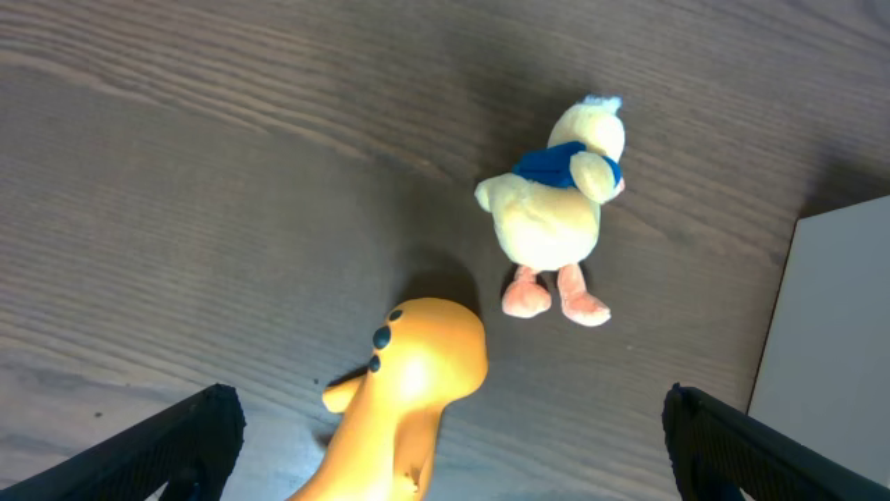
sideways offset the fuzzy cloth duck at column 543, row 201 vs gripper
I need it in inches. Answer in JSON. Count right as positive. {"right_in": 2.1}
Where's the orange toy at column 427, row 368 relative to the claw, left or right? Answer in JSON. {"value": "left"}
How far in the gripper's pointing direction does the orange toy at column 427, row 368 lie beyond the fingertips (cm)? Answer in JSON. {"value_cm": 11.9}
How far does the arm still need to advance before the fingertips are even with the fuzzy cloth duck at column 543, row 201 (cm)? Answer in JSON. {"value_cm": 17.6}
